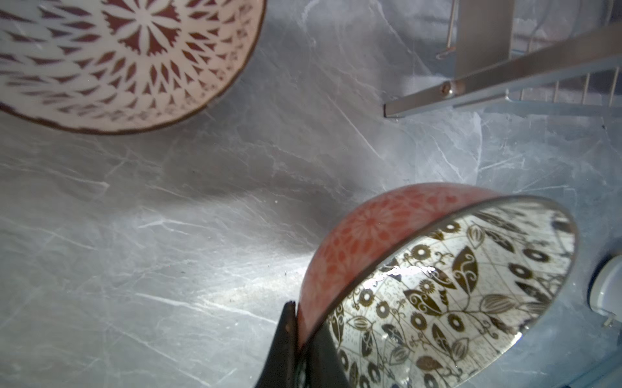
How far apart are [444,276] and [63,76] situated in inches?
8.33

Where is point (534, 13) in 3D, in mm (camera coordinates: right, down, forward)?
(215, -155, 203)

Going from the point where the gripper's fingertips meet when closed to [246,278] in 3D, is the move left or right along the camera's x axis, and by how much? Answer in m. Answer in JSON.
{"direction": "left", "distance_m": 0.042}

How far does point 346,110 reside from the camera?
16.2cm

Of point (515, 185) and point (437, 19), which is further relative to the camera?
point (515, 185)

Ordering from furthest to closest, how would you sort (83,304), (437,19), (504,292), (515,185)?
(515,185) → (437,19) → (83,304) → (504,292)

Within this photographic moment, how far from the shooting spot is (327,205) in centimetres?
16.9

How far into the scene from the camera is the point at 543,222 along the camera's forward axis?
86 mm

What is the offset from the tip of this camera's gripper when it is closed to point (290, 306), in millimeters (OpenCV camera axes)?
(-6, -6, -6)

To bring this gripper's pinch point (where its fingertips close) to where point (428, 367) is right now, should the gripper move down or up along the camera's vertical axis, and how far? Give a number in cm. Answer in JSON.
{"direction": "down", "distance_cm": 4.5}

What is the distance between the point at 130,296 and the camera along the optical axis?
13.7cm

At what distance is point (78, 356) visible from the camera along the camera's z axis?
13.4cm

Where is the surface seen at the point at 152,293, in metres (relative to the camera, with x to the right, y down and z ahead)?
(-0.098, 0.062, 0.141)

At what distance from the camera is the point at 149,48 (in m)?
0.11

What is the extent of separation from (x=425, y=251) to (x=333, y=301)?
96mm

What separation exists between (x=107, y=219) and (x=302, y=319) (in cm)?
12.9

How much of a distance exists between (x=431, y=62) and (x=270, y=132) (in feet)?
0.47

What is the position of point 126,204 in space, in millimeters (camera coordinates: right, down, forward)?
(-105, 8, 129)

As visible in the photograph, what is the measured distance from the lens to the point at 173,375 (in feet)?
0.50

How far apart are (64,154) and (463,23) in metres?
0.23

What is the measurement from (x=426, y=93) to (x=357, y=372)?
15.5 centimetres

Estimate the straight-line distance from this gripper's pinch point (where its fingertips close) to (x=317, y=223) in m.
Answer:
0.08

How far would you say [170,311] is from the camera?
5.74 inches

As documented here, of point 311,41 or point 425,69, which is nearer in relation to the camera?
point 311,41

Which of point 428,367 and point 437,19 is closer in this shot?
point 428,367

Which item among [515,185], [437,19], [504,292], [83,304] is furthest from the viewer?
[515,185]

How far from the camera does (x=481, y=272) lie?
11.6 centimetres
